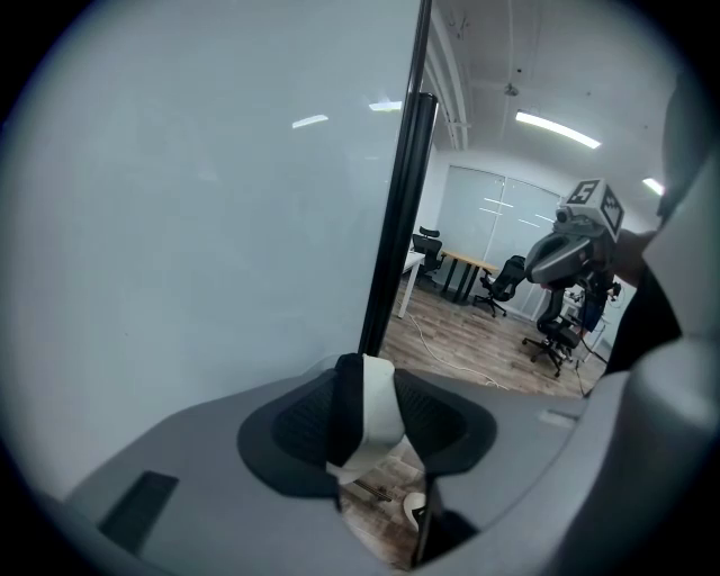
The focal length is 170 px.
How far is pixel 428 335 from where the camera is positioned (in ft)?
5.776

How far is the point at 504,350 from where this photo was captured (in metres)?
1.638

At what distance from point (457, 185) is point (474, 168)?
48.6 cm

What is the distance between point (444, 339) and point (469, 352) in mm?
305

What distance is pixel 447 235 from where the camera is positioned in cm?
300.2

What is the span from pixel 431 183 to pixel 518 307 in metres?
2.863

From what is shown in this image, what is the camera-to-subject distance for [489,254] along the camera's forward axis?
109.66 inches

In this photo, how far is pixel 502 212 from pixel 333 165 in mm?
3799

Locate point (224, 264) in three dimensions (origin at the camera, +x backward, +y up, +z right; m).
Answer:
(-0.042, 0.007, -0.040)

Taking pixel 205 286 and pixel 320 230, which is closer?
pixel 205 286

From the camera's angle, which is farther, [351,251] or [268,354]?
[351,251]

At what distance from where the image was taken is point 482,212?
263.1 cm

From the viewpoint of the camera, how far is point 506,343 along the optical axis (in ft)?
5.787

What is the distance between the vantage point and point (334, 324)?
113 millimetres

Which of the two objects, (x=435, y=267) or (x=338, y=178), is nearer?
(x=338, y=178)

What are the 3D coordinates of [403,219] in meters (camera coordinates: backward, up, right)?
(-0.136, 0.057, 0.035)

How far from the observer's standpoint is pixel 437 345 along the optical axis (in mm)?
1621
